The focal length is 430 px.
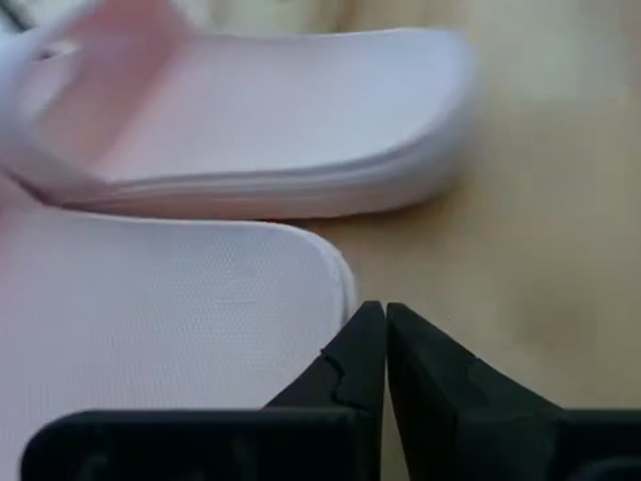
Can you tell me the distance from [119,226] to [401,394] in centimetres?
11.2

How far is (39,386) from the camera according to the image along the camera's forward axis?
5.06 inches

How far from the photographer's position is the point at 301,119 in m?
0.154

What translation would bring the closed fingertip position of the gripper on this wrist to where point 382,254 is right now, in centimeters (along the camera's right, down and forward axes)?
(0.6, -1.5, 4.1)

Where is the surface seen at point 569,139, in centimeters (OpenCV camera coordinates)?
(9.6, -3.9, 16.2)

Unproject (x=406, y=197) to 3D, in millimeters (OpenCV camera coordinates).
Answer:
(29, -14, 142)

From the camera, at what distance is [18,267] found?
5.88 inches

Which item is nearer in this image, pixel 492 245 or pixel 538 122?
pixel 492 245

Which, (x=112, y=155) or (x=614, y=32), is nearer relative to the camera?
(x=112, y=155)

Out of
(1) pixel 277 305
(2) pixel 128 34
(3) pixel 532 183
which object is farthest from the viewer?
(2) pixel 128 34

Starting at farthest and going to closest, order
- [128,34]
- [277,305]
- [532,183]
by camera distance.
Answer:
1. [128,34]
2. [532,183]
3. [277,305]

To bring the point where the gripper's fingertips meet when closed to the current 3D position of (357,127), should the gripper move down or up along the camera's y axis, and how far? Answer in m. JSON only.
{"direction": "up", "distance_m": 0.058}

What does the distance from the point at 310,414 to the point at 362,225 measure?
124 mm

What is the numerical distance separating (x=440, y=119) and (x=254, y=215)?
0.229ft

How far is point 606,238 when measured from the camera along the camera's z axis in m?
0.135

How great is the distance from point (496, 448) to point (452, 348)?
33 millimetres

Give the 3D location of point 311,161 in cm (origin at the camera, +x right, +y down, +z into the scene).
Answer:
(-0.3, -2.6, 14.0)

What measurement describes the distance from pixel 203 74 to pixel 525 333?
15.8 centimetres

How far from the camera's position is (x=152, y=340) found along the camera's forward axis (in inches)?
5.05

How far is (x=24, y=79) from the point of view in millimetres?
154

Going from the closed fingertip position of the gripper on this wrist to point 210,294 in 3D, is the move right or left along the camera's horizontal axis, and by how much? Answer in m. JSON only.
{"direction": "left", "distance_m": 0.049}

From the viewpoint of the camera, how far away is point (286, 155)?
14.6 cm

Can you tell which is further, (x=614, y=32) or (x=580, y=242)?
(x=614, y=32)

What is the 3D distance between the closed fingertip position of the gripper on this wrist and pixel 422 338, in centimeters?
2.7

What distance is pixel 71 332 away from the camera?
5.32 inches

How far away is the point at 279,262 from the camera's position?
0.427ft
